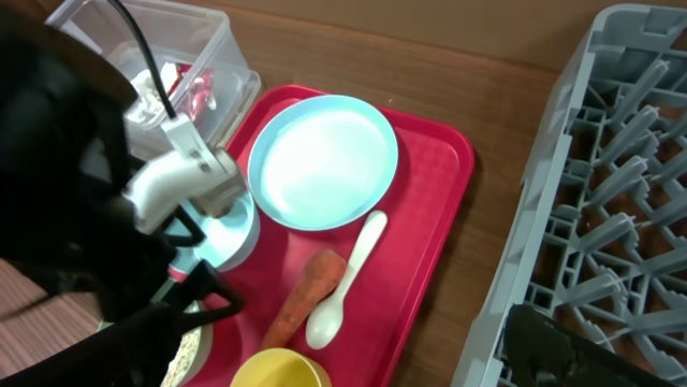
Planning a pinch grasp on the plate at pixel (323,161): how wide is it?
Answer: ~0.183 metres.
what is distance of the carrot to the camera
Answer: ~0.341 metres.
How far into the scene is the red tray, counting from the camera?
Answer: ~0.389 metres.
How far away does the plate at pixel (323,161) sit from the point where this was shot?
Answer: ~0.432 metres.
